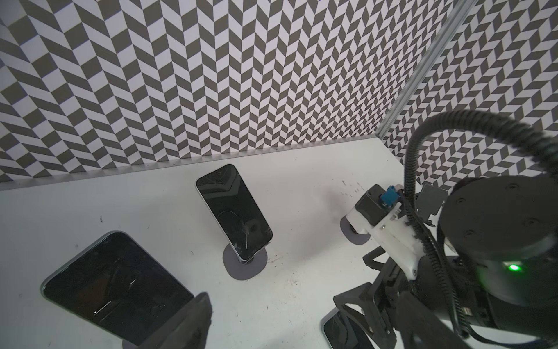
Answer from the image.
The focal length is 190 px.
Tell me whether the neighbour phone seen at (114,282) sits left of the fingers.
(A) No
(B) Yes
B
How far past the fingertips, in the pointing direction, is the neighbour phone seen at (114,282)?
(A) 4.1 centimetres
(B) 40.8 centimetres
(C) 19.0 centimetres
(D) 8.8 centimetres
D
